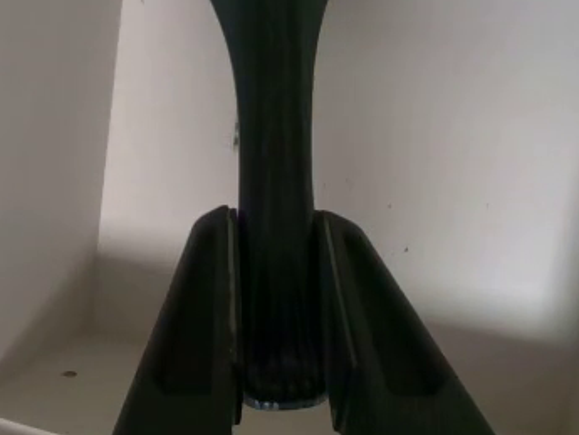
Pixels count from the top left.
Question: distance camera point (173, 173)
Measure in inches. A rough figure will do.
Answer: 15 inches

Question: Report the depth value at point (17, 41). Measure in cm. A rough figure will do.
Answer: 27 centimetres

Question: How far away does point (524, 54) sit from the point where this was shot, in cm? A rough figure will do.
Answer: 35 centimetres

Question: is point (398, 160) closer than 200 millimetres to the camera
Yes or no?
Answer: no

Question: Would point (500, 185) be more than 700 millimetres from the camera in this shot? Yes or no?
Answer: no

